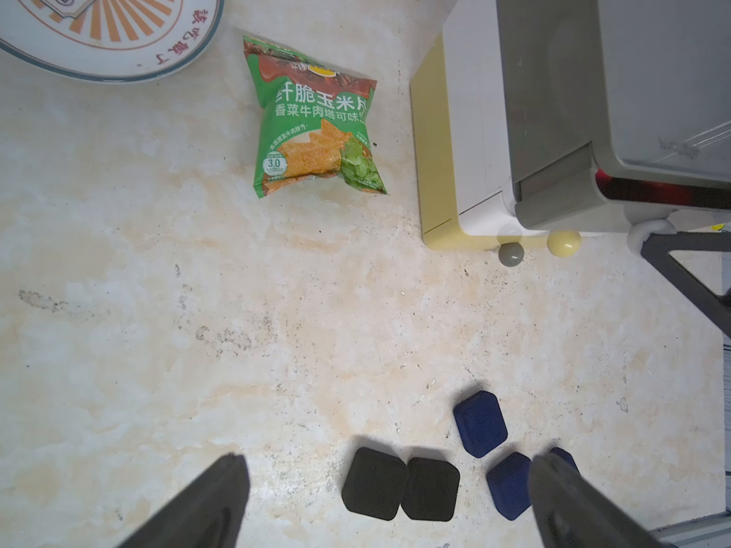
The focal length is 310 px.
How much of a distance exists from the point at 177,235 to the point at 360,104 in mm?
203

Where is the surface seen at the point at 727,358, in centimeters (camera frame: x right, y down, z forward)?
(69.3, 14.9, 54.5)

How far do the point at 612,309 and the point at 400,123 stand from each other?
0.415m

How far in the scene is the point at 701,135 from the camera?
201mm

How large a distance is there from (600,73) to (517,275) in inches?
10.68

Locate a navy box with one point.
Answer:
[565, 457]

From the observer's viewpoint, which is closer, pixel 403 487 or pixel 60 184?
pixel 60 184

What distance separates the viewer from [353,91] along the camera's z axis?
30.2 centimetres

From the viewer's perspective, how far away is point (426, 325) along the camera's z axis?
0.353 meters

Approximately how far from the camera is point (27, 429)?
0.783ft

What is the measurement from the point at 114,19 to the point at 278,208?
191 mm

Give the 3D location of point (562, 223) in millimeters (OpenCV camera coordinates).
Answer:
(136, -32, 207)

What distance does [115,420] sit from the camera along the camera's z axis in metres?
0.255

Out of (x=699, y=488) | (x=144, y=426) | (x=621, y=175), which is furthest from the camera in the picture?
(x=699, y=488)

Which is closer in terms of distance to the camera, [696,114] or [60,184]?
[696,114]

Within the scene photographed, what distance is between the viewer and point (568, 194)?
183mm

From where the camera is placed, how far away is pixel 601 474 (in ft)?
1.373

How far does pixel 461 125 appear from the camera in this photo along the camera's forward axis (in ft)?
0.920
